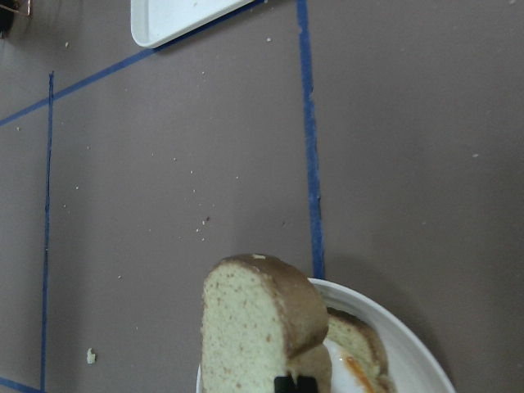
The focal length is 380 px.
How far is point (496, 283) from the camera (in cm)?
22.4
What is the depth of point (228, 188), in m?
0.346
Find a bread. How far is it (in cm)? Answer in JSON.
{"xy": [264, 319], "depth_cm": 15.3}
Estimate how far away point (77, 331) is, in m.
0.459
